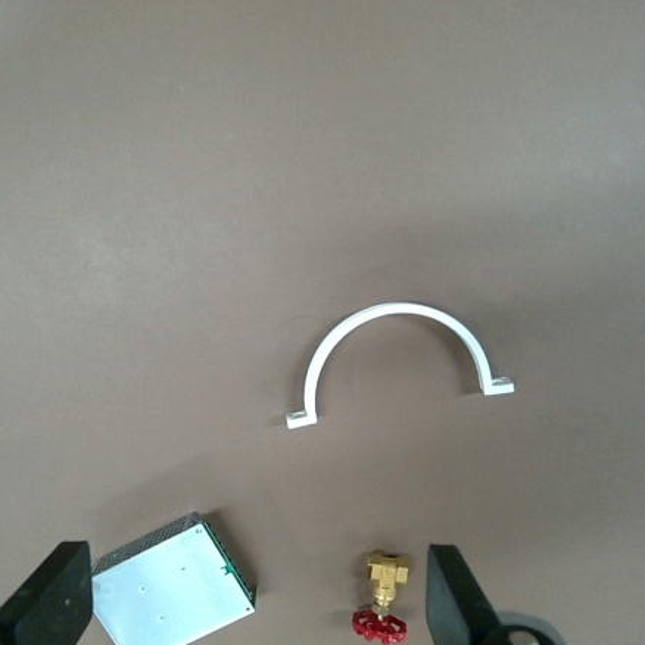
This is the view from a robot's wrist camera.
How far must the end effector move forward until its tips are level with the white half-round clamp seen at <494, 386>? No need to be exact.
around 33cm

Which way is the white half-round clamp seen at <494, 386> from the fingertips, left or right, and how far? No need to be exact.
right: 18cm

